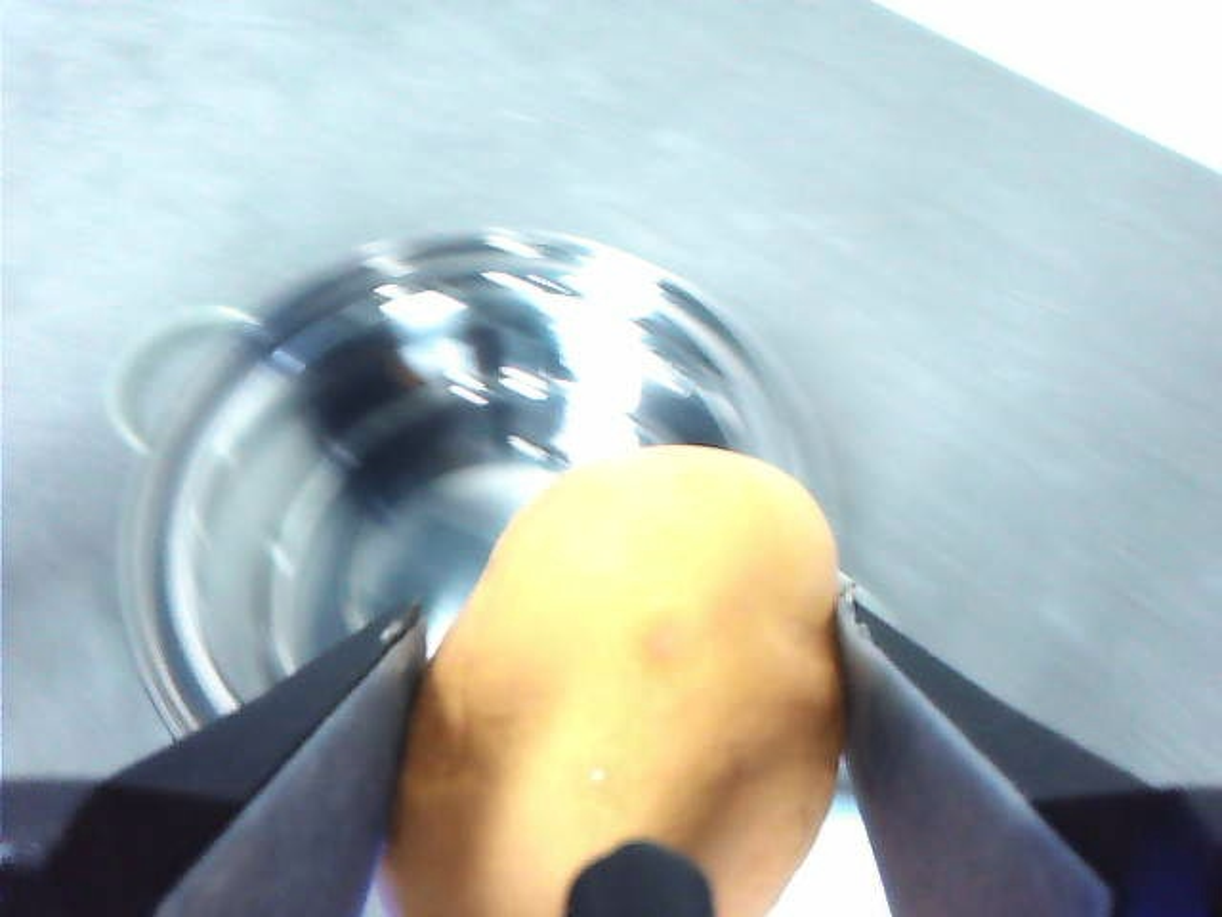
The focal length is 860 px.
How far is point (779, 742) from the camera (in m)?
0.105
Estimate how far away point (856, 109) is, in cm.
56.8
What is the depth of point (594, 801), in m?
0.090
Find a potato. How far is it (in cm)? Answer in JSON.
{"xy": [634, 679], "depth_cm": 9.6}
